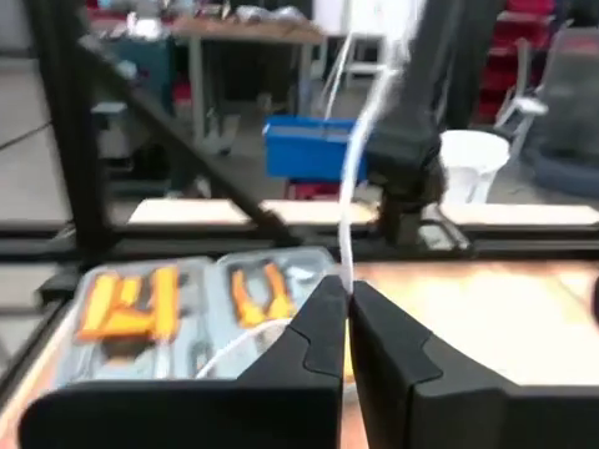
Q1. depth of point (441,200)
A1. 46.9 centimeters.

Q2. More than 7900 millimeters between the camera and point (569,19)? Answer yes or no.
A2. No.

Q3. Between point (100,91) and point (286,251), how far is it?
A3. 24.5 centimeters.

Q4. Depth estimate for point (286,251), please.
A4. 45.9 centimeters.

